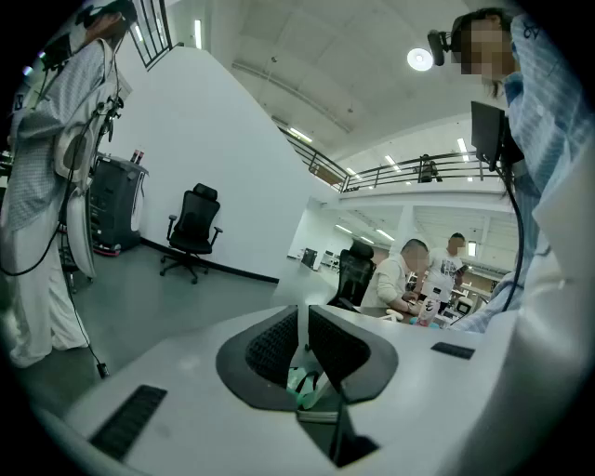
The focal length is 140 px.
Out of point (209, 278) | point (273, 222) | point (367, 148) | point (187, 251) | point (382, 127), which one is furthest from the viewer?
point (367, 148)

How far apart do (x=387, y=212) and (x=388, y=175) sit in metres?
1.100

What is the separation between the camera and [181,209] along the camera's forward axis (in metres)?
1.572

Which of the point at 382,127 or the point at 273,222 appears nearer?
the point at 273,222

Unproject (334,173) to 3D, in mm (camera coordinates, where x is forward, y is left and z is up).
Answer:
(4450, -1169, 2204)

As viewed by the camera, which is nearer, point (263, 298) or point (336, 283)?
point (263, 298)

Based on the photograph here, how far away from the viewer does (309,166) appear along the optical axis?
4084 mm

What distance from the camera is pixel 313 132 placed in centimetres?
542.6

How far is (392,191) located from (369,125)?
11.492 ft

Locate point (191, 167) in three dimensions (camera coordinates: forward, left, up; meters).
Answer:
(1.613, 1.576, 1.023)

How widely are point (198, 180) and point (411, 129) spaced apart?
5826 millimetres

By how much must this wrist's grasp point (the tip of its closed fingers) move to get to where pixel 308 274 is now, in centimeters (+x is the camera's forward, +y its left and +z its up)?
(390.1, -23.8, -101.5)

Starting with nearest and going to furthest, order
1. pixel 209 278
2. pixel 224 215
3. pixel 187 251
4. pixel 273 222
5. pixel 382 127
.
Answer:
pixel 187 251, pixel 209 278, pixel 224 215, pixel 273 222, pixel 382 127

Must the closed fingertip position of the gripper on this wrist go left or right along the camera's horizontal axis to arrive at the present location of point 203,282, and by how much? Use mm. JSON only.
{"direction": "left", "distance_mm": 1250}

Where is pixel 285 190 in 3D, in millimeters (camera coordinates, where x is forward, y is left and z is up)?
(2313, 236, 820)

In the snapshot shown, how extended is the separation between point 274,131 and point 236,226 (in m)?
1.709

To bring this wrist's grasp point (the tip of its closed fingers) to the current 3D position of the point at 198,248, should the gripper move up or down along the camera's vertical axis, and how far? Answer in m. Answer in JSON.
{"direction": "down", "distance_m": 0.068}

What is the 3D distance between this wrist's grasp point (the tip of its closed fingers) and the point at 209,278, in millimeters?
2104

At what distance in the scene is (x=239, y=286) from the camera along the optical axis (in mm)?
1874

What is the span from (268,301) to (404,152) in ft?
22.592

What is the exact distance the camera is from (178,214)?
1676 mm

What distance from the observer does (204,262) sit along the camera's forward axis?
192.8 cm

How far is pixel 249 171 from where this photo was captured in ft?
6.575

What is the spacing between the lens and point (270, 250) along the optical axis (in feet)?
7.828

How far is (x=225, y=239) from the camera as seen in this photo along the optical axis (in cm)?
204.5

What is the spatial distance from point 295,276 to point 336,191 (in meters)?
2.981

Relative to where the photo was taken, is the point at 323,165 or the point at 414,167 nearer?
the point at 414,167
